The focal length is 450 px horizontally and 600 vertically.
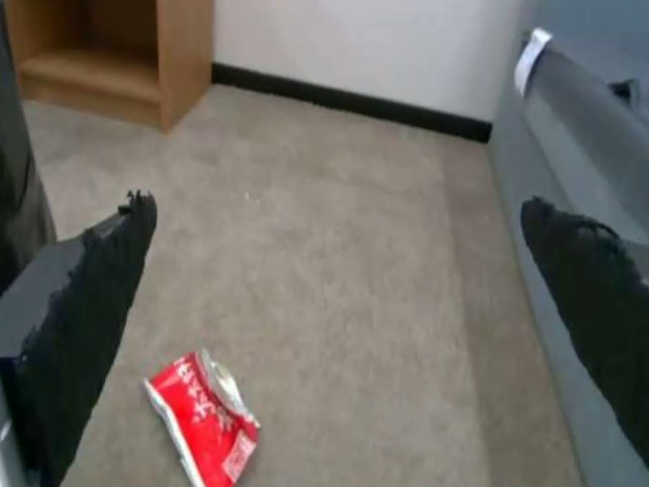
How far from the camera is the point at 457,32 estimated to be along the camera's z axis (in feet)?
3.92

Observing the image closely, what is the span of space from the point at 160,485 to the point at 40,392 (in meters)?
0.47

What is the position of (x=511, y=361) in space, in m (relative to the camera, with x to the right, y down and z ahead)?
(0.286, 0.135, 0.706)

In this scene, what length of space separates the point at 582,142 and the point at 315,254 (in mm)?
439

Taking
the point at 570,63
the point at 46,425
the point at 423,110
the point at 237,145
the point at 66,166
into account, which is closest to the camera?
the point at 46,425

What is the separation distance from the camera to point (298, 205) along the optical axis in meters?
0.93

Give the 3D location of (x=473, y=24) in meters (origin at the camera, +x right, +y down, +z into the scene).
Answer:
(0.396, -0.439, 1.183)

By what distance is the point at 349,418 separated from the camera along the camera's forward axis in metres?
0.59

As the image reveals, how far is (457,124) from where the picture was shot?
1287 mm

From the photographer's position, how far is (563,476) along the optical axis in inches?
22.71

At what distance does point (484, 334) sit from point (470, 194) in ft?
1.29

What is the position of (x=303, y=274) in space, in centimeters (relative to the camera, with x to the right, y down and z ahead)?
(-3.7, 3.9, 77.3)

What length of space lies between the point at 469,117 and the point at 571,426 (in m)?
0.81

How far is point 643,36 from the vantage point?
97.5 centimetres

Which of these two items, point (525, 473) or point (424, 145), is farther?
point (424, 145)

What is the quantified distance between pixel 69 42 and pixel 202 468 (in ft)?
3.57

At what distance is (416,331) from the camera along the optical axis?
2.359 feet

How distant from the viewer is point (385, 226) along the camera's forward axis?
3.014ft

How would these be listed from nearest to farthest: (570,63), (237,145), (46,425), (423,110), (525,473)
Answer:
(46,425)
(525,473)
(570,63)
(237,145)
(423,110)

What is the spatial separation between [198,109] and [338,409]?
2.689ft

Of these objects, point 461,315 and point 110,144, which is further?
point 110,144

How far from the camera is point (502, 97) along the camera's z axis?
3.807ft
